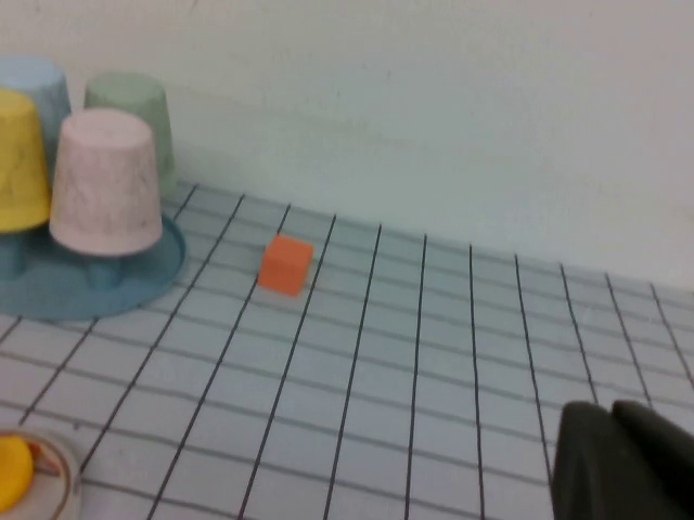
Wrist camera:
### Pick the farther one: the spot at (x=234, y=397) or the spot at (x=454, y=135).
the spot at (x=454, y=135)

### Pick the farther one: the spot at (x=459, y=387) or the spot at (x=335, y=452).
the spot at (x=459, y=387)

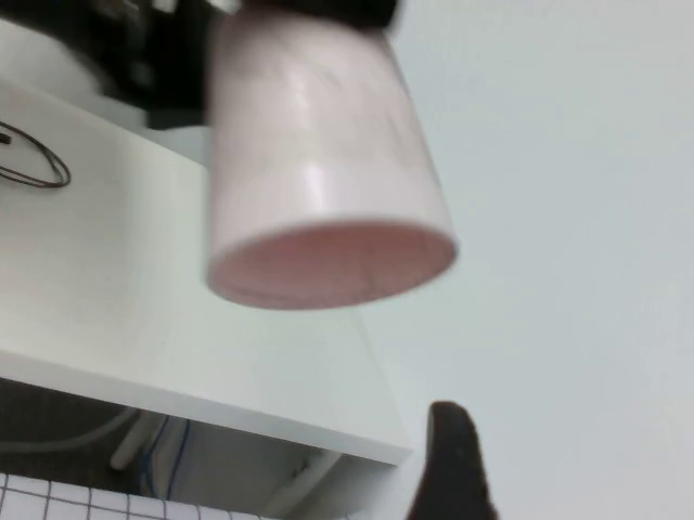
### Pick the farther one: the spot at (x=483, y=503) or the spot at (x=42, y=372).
the spot at (x=42, y=372)

